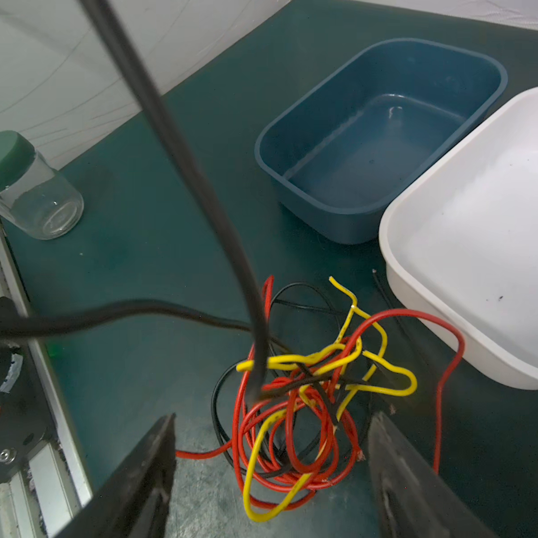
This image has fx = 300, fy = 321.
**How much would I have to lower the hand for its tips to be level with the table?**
about 161 millimetres

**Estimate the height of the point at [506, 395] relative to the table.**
about 0 millimetres

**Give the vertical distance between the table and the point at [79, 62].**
about 94 millimetres

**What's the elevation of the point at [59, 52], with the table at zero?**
about 117 millimetres

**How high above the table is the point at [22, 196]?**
about 72 millimetres

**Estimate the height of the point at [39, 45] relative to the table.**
about 134 millimetres

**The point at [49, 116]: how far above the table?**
about 58 millimetres

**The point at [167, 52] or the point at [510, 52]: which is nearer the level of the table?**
the point at [510, 52]

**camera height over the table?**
about 265 millimetres

